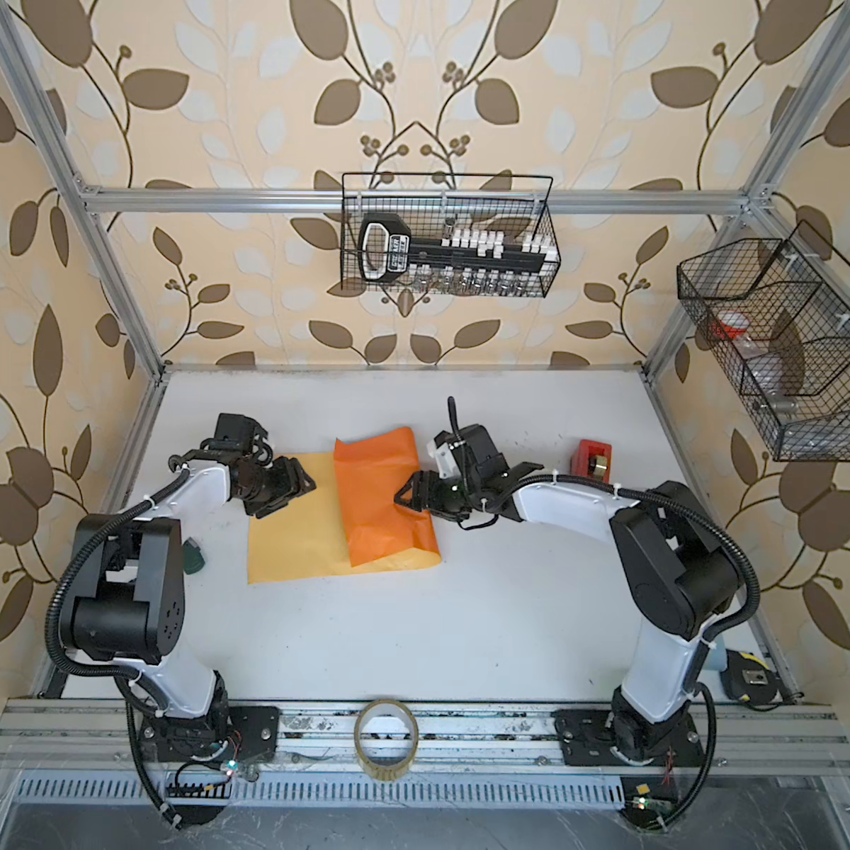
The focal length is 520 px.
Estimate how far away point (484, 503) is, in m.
0.716
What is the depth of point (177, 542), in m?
0.506
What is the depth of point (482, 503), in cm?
72.2
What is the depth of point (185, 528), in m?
0.557
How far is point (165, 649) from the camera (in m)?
0.485
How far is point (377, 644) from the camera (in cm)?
83.4
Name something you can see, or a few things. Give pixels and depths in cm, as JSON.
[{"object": "red tape dispenser", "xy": [591, 460], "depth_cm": 97.9}]
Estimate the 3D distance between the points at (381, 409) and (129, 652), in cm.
44.8
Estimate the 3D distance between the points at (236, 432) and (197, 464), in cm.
10.6
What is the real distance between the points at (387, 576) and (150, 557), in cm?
51.8
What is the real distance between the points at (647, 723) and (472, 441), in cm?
40.8
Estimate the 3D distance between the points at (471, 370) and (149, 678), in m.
0.917
